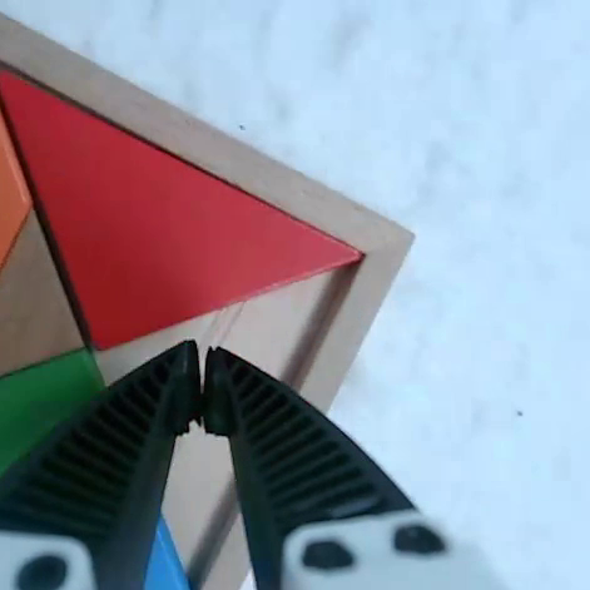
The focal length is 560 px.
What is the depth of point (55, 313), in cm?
14.9
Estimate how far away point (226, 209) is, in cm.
15.1
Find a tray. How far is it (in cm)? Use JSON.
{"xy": [207, 150], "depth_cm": 14.9}
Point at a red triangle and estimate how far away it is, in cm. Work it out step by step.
Position in the image: (157, 239)
Endpoints: (90, 337), (181, 160)
Size in pixels = sqrt((181 - 90)^2 + (337 - 160)^2) = 199 px
Real size ≈ 5.3 cm
Distance = focal length * real size / size in pixels = 560 * 5.3 / 199 = 14.9 cm
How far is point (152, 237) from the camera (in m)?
0.150
